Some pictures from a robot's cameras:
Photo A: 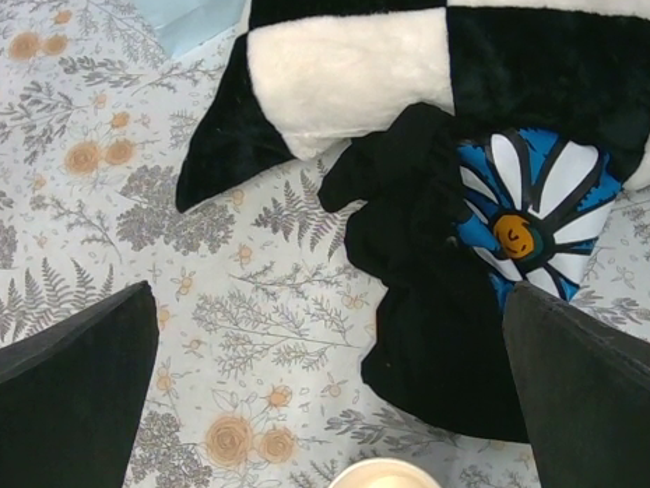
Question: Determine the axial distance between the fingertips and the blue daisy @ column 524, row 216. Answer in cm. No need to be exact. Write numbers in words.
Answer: twenty-one centimetres

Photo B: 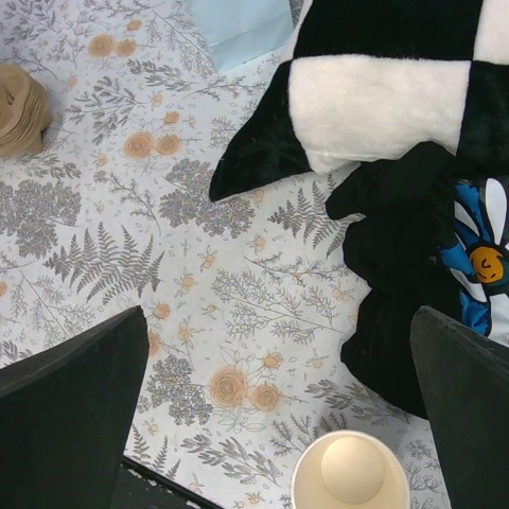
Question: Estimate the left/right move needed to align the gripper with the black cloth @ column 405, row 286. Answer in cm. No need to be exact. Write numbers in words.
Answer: twelve centimetres to the right

